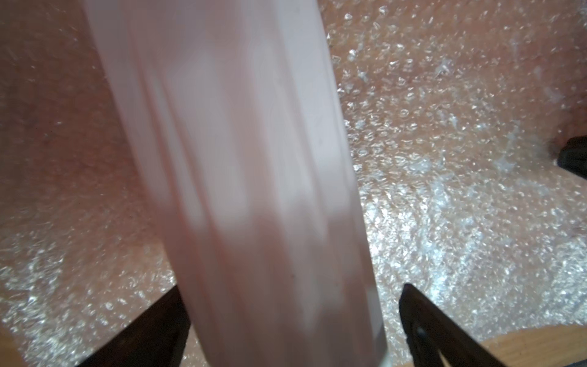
Range to the spot at (503, 264)?
It's about 16.2 cm away.
I want the one farther from the camera, the spot at (523, 326) or the spot at (453, 93).
The spot at (523, 326) sits farther back.
Depth estimate for the spot at (364, 85), please.
It's roughly 12.9 cm from the lens.
What's the distance from my viewpoint to the spot at (117, 302)?
Estimated at 13.7 cm.
